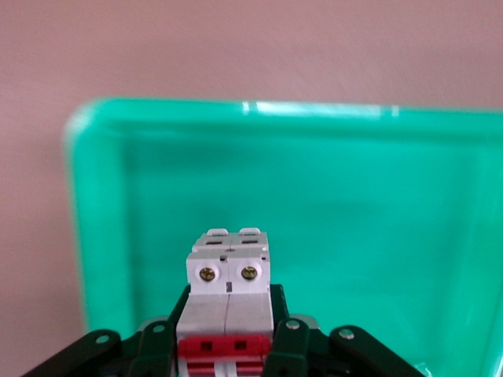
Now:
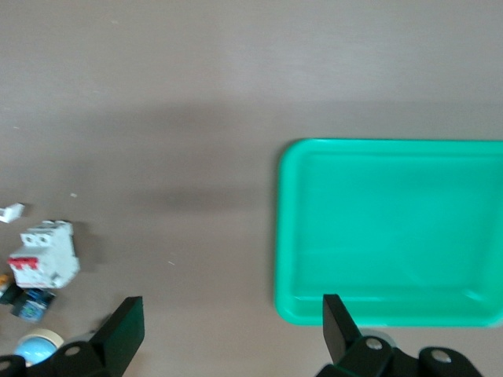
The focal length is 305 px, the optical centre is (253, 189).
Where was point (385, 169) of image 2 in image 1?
[263, 162]
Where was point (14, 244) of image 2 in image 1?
out of view
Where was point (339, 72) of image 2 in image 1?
out of view
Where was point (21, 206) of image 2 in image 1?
out of view
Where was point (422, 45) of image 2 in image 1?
out of view
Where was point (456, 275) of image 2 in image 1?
[394, 341]
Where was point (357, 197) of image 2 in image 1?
[221, 208]
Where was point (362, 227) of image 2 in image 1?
hidden
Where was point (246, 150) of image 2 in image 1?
[37, 124]
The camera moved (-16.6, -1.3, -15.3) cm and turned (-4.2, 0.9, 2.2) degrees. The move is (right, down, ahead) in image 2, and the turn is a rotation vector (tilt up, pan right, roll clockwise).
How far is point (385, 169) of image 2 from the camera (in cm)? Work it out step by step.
In image 1: (263, 162)
Lens distortion: small
Without the rotation = (263, 162) rotated by (4.2, -0.9, -2.2) degrees = (257, 139)
Shift in x = 257 - 385 = -128 px
Pixels from centre = 257 - 253 = 4 px
Depth = (focal length * move right - pixels from centre * move ahead) / shift = (305 * (-16.6) - 4 * (-15.3)) / (-128) = (-5063 - (-61.2)) / (-128) = -5001.8 / (-128) = 39.1 cm
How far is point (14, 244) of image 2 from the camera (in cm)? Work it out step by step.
In image 1: out of view, so can't triangulate
Depth by eye: about 42.1 cm
